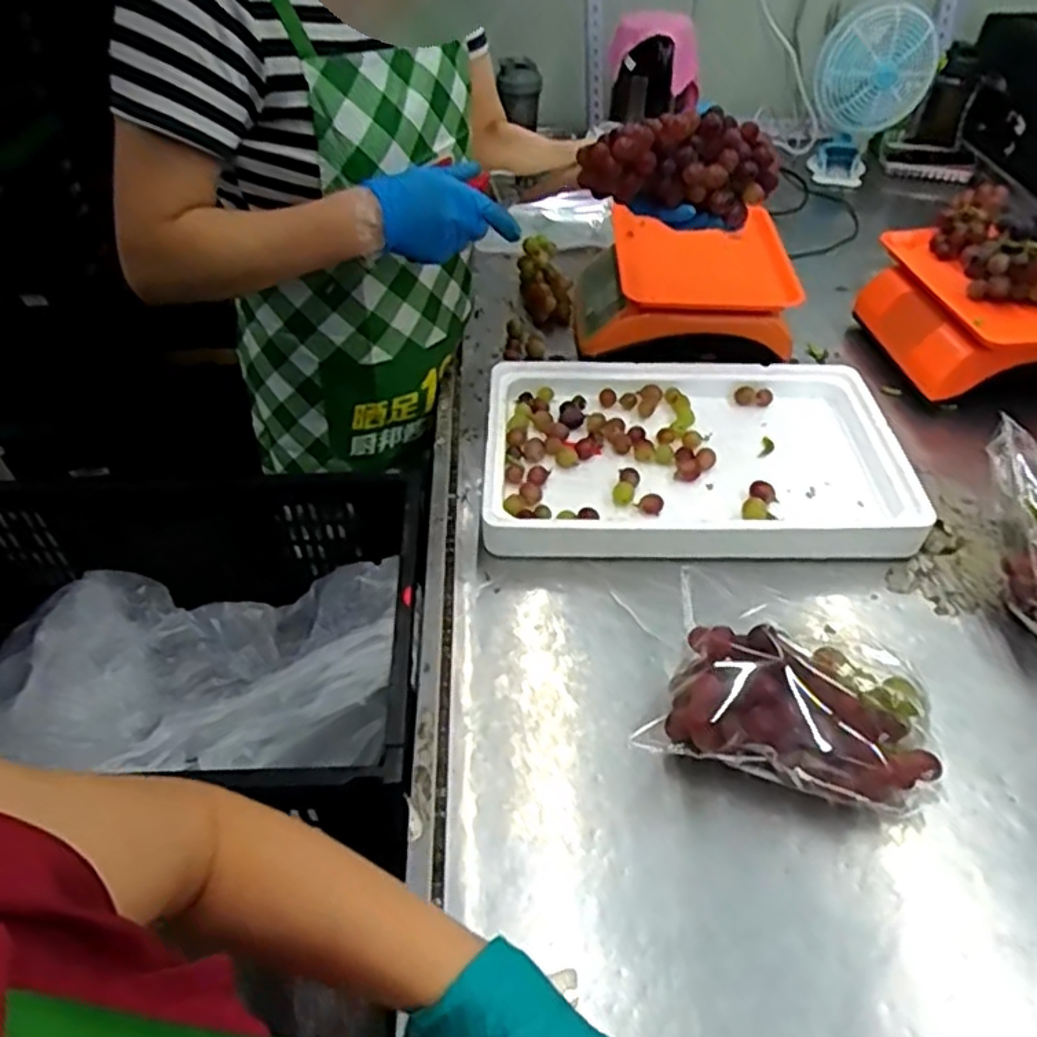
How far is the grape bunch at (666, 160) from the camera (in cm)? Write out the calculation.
Edge pixels: (578, 164), (779, 164)
Actual size ≈ 21.4 cm
Apparent size = 779 − 578 = 201 px
Focal length ≈ 780 px
Depth = focal length × actual size / apparent size = 780 × 21.4 / 201 = 83.0 cm
